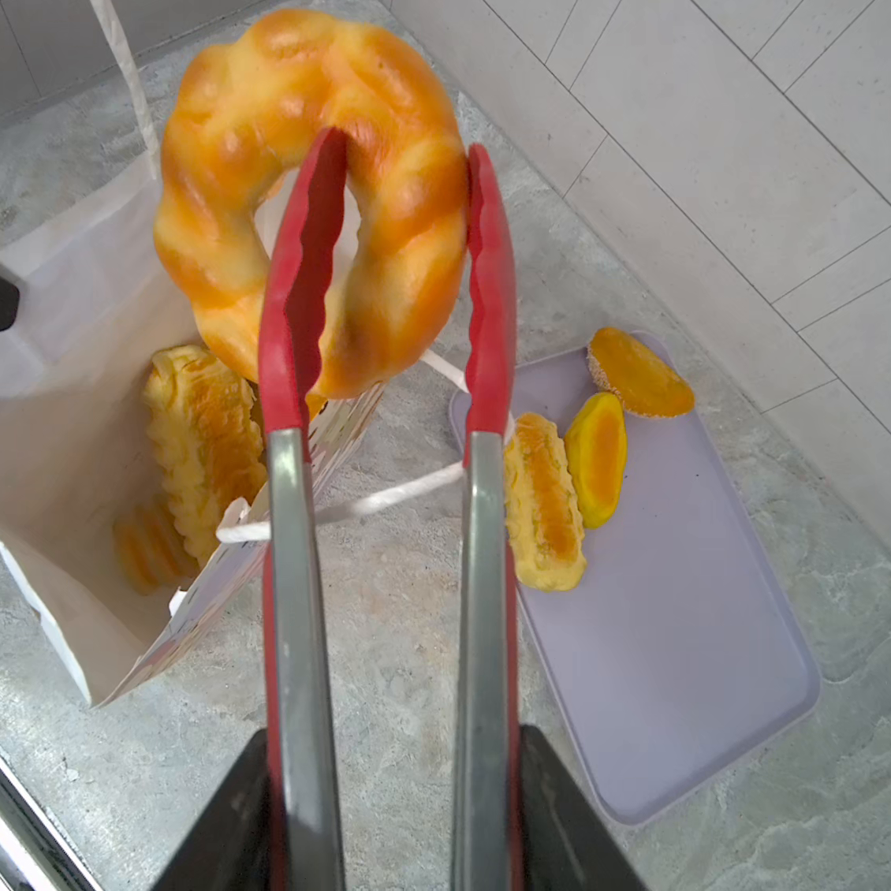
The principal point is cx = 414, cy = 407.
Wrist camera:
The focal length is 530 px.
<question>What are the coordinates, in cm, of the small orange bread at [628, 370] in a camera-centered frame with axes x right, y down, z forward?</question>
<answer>(22.2, -7.4, 50.2)</answer>
